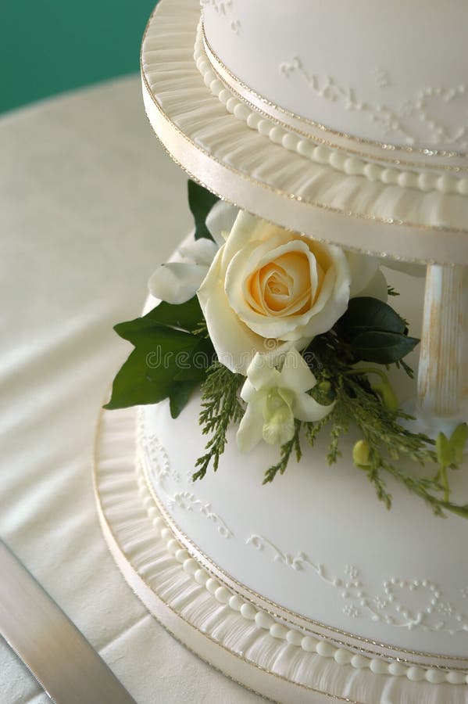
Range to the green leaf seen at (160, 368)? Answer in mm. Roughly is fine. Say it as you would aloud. six hundred seventy-eight millimetres
